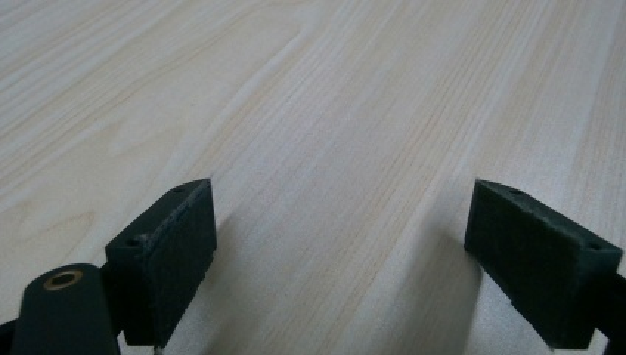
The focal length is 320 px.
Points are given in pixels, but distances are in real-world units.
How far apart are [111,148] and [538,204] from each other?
0.448ft

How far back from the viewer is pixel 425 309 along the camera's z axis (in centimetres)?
9.5

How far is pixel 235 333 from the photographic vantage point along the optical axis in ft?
0.300

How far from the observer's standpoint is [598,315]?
0.202 ft

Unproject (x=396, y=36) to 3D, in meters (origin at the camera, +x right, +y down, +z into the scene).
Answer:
(0.038, -0.065, 0.147)

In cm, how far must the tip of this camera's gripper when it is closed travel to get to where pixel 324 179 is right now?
0.9

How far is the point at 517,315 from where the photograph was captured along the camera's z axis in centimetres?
9.4

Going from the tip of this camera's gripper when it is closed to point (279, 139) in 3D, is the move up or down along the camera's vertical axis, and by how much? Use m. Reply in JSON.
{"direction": "up", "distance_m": 0.022}

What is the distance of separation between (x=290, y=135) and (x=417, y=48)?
73 millimetres

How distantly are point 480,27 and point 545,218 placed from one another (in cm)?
11.9

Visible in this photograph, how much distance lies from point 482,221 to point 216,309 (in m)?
0.079

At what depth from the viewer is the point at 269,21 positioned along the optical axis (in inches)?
5.97

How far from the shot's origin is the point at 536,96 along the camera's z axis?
0.431 feet

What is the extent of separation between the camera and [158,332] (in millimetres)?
64

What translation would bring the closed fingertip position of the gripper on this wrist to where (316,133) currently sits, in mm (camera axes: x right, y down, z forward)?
(-8, -24, 9)

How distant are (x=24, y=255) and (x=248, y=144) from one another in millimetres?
80

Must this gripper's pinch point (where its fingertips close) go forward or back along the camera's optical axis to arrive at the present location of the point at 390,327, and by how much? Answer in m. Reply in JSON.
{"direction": "back", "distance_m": 0.021}

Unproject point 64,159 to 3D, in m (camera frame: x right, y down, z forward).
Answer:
(-0.092, -0.007, 0.117)

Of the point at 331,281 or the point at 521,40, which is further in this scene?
the point at 521,40

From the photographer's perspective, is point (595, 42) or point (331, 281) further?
point (595, 42)

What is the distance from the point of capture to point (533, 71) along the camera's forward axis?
0.138 m

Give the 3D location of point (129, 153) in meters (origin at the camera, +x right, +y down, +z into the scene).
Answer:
(-0.068, -0.009, 0.119)

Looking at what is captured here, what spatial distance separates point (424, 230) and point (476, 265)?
0.061 feet

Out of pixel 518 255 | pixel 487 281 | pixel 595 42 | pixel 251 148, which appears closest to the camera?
pixel 518 255

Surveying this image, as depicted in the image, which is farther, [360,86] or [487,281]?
[360,86]

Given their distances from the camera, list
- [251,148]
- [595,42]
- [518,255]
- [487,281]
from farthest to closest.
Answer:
[595,42]
[251,148]
[487,281]
[518,255]

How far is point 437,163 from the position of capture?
11.7 centimetres
